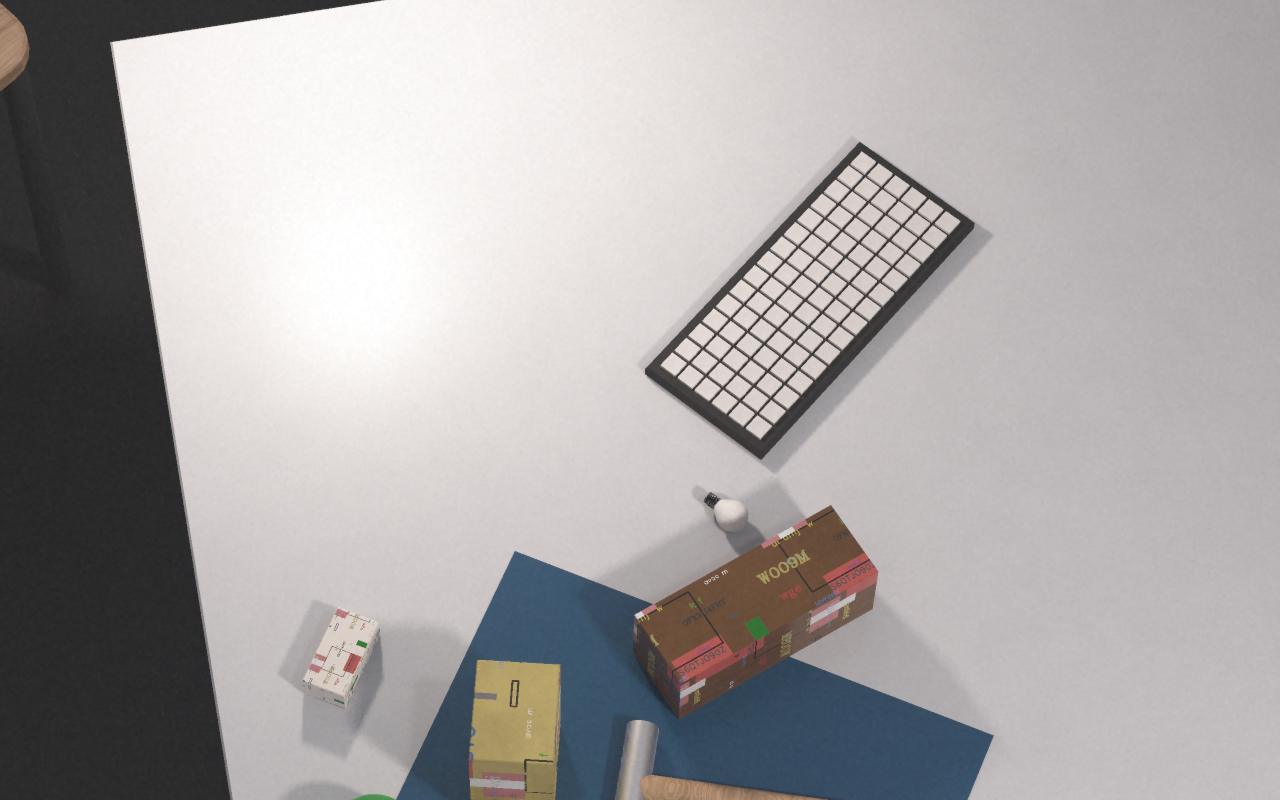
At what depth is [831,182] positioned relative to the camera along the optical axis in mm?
3702

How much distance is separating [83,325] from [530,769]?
4.042 ft

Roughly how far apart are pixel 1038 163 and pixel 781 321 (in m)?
0.291

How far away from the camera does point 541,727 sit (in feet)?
10.937

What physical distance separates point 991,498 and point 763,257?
29.8 cm

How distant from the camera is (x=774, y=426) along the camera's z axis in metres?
3.588

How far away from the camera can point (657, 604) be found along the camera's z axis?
135.40 inches

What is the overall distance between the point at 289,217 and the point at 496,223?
184 millimetres

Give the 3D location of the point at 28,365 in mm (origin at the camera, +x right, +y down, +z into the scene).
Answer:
(-642, -36, 4371)

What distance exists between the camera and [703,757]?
11.349 feet

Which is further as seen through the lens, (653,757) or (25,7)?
(25,7)

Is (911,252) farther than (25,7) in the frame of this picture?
No

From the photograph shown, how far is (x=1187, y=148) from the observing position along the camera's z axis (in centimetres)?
374.0

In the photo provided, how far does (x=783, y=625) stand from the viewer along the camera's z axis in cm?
343.3

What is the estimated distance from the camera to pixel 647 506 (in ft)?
11.700

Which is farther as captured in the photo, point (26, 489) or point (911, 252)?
point (26, 489)

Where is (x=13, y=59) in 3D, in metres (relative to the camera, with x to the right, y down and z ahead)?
(-0.603, -0.328, 4.006)
